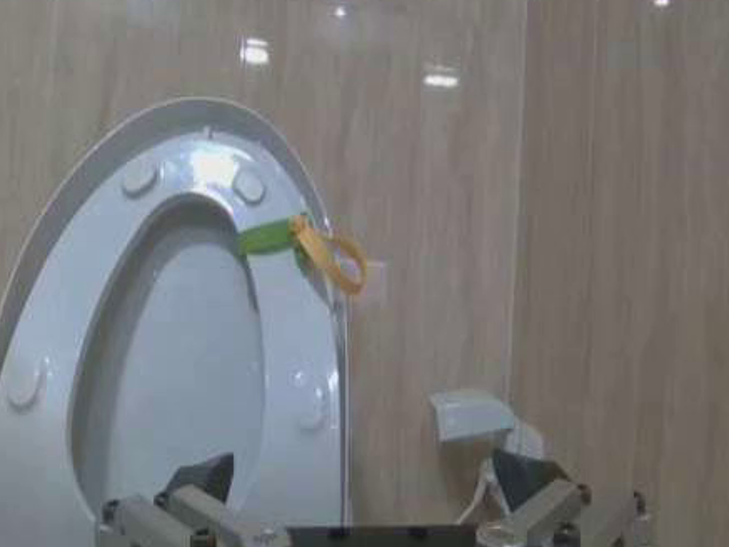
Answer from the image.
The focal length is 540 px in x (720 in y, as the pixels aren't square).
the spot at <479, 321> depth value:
0.960m
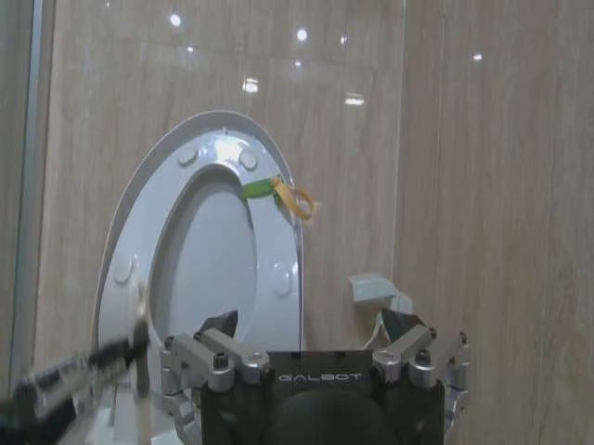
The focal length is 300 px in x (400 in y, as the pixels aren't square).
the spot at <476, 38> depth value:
0.554m
